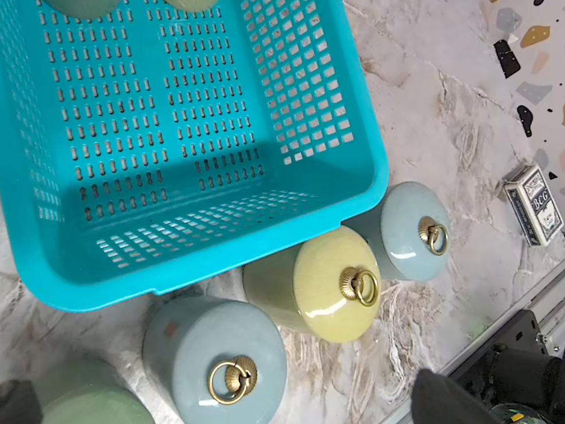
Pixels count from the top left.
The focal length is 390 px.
is it lined up with the teal basket near (187,147) within 30 mm or not
Yes or no?
Answer: no
If the end effector travels 600 mm straight along where it's pointed, does it stop short of the teal basket near (187,147)? Yes or no?
Answer: no
